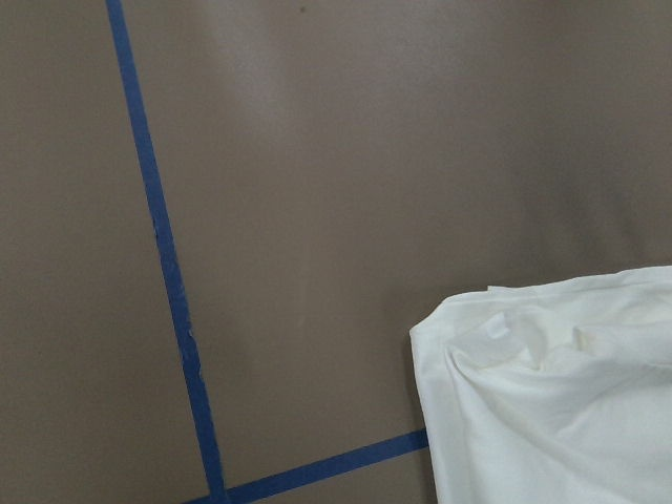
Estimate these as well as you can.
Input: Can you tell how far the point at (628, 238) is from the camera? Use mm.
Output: 309 mm
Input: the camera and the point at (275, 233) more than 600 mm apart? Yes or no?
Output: no
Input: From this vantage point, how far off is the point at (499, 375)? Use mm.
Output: 279 mm
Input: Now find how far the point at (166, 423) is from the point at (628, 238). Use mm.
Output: 300 mm
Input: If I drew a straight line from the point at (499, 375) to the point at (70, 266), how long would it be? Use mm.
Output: 257 mm
